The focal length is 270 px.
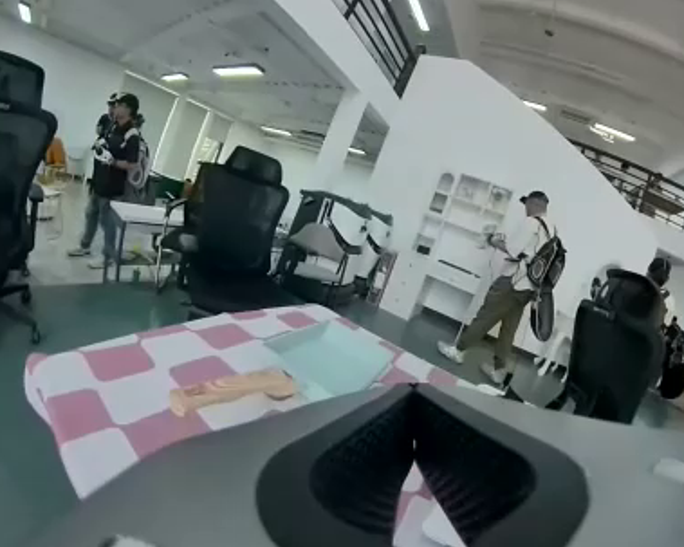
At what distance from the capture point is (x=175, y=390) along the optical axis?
23.5 cm

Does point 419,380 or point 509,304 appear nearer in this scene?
point 419,380

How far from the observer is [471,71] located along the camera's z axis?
285.0cm

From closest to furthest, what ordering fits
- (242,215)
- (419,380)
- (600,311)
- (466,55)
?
(419,380)
(600,311)
(242,215)
(466,55)

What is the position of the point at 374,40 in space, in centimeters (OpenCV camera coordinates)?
(24.8, -290.6, 271.7)

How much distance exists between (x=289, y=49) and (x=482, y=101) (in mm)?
2541

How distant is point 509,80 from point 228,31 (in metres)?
5.761

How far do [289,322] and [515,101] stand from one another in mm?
3813

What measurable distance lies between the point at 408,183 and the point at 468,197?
80.8cm

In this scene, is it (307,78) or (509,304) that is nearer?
(509,304)

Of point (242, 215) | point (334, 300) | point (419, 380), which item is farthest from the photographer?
point (334, 300)

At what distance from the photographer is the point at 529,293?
1948 mm

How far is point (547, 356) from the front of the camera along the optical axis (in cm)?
243.7

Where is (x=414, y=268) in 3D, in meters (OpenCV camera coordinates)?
(0.809, -0.058, 2.998)

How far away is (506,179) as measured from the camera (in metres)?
2.735

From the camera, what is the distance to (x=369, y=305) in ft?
10.288

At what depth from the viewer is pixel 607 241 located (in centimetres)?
219.3

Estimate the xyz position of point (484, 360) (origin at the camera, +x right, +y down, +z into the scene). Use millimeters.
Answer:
(1421, 929, 2469)

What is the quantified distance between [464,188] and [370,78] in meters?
1.813

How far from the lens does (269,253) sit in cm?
169.7

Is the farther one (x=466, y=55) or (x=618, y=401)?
(x=466, y=55)

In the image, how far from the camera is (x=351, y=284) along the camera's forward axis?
115.40 inches

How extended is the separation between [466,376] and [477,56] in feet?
21.447
